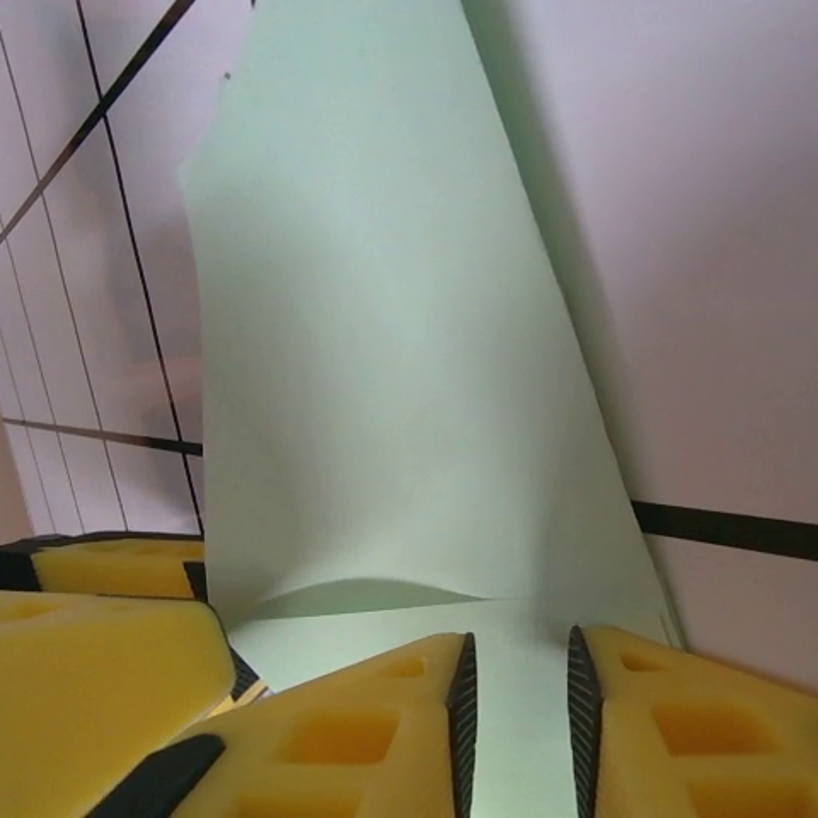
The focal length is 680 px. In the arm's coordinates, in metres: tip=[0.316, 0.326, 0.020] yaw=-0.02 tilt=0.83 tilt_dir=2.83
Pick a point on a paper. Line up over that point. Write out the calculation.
Paper: pixel (411, 459)
Where the gripper would land: (551, 649)
Offset right in the image: about -0.027 m
Offset up in the image: about 0.023 m
Image right, in the arm's axes = (cos(yaw), sin(yaw)) = (cos(-0.02), sin(-0.02)) = (1.000, -0.020)
Image up, in the arm's axes = (-sin(yaw), cos(yaw)) = (0.020, 1.000)
Move = offset right * image right + offset up * image up = -0.027 * (1.000, -0.020) + 0.023 * (0.020, 1.000) = (-0.027, 0.024) m
Target = tip + move = (0.316, 0.326) + (-0.027, 0.024) = (0.289, 0.350) m
Distance to move = sqrt((-0.027)^2 + 0.024^2) = 0.036 m
Lined up already (within 0.02 m)? 0.036 >= 0.02, so no
